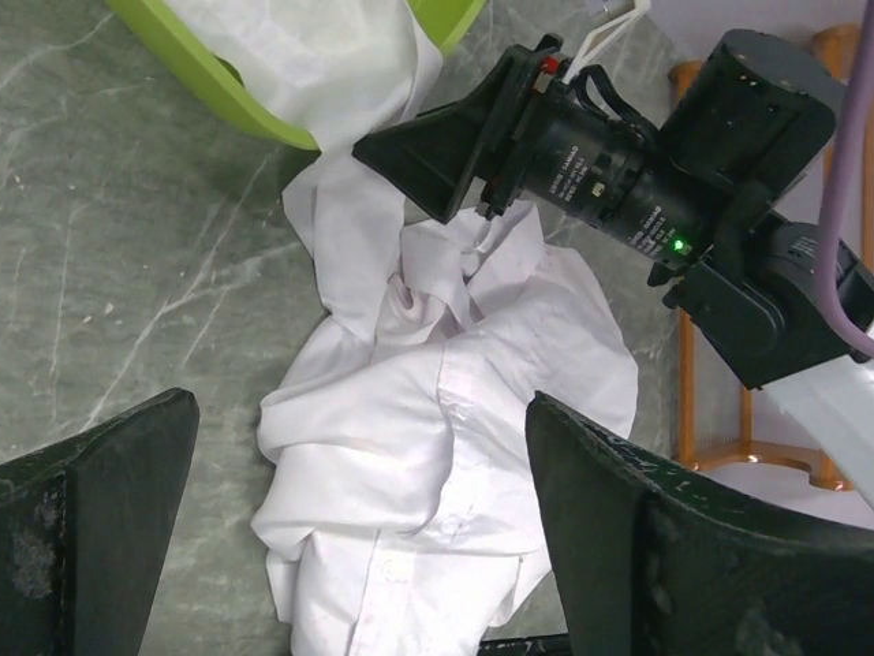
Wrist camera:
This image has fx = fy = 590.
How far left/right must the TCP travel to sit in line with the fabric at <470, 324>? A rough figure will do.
Probably 73 mm right.
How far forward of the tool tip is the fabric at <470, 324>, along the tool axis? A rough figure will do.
217 mm in the pointing direction.
